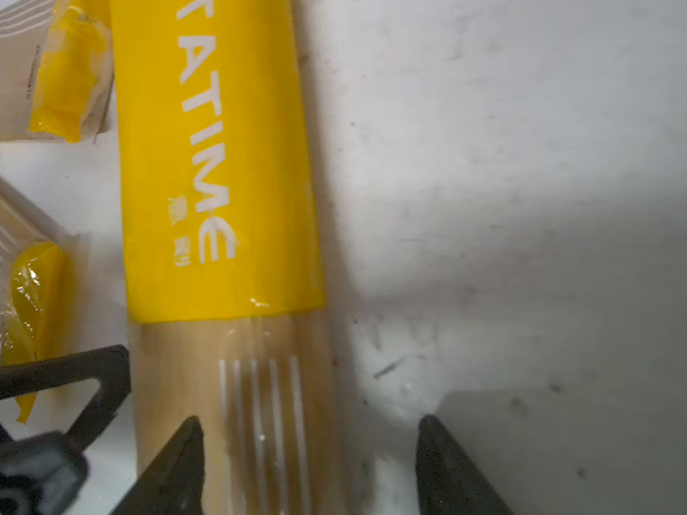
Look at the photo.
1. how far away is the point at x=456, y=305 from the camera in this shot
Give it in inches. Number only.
3.9
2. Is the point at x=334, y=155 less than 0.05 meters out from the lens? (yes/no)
No
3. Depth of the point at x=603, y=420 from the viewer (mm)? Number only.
86
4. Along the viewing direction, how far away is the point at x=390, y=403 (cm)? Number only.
10.9
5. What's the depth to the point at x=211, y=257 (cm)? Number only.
10.8
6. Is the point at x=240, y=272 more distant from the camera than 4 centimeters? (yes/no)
Yes
